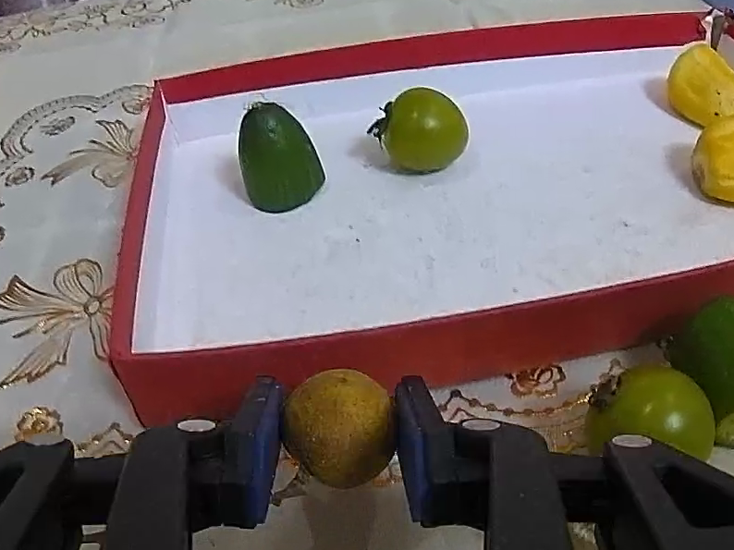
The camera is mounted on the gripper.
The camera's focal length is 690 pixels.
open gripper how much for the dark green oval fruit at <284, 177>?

About 30 millimeters.

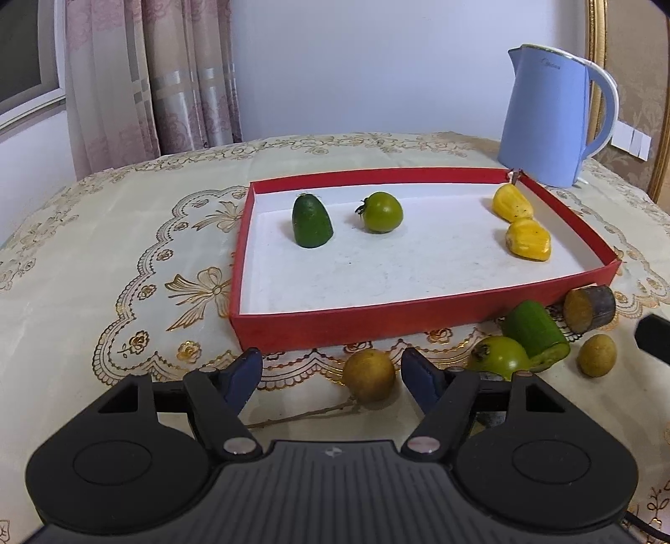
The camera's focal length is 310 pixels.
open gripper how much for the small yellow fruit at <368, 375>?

About 27 millimeters.

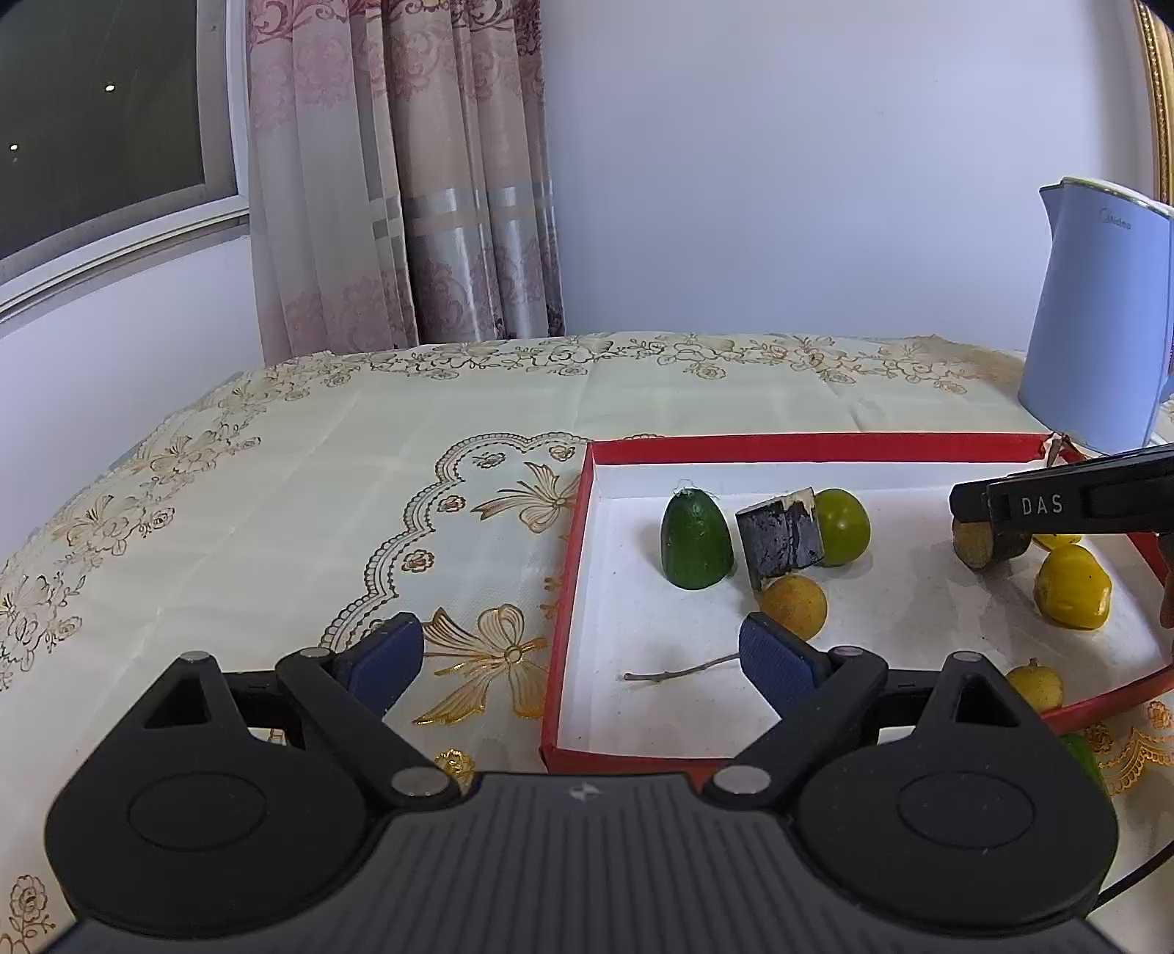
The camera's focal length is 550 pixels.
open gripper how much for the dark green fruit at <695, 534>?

About 30 millimeters.

